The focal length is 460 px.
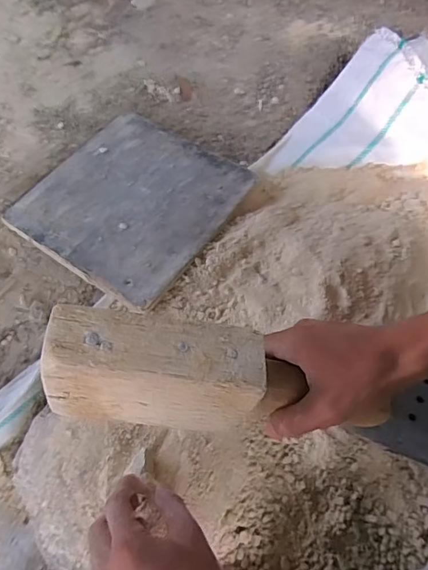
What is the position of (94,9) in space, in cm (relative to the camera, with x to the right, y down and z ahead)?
(-19.7, -45.4, 74.4)

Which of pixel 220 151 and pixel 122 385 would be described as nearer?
pixel 122 385

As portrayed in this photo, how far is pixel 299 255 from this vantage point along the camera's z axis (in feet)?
1.726

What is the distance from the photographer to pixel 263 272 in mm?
534

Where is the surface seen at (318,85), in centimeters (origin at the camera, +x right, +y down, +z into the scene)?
(16.3, -31.3, 71.6)

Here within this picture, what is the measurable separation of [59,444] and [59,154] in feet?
1.320

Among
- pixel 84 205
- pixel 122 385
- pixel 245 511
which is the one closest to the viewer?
pixel 122 385

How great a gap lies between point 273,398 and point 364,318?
0.703 ft

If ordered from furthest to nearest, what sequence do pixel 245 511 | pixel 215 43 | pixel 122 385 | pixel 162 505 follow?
pixel 215 43
pixel 245 511
pixel 162 505
pixel 122 385

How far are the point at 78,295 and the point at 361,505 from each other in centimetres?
38.8

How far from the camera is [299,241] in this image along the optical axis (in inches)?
21.00

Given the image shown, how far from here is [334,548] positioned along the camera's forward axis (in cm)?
43.5

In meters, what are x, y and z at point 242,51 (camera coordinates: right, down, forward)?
(0.046, -0.379, 0.737)

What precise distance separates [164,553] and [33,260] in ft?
1.262

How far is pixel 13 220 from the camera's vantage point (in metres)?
0.572

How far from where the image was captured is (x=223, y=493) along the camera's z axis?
0.429 metres

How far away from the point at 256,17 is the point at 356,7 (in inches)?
7.12

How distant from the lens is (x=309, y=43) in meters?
0.758

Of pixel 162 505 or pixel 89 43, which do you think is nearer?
pixel 162 505

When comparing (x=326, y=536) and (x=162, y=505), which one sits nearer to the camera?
(x=162, y=505)

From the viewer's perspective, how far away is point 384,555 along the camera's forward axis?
1.451 ft

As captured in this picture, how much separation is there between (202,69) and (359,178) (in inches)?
12.24

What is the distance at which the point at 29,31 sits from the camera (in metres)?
0.719
